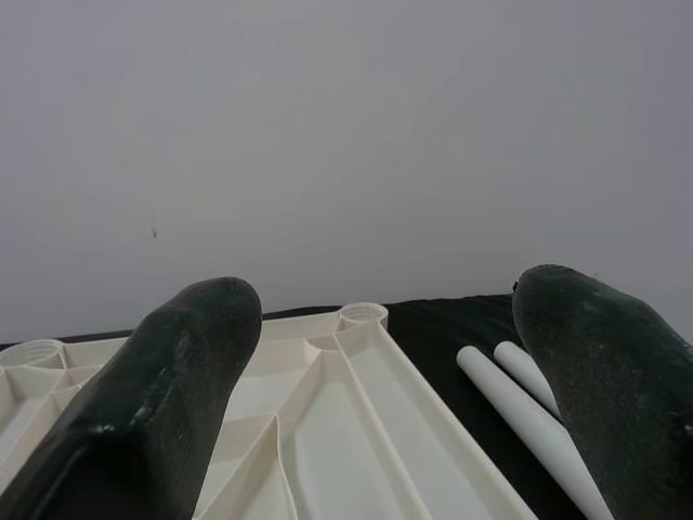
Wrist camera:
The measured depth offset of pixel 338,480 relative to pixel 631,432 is 23 cm.
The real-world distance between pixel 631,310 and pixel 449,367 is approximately 39 cm.
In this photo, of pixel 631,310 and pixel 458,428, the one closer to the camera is pixel 631,310.
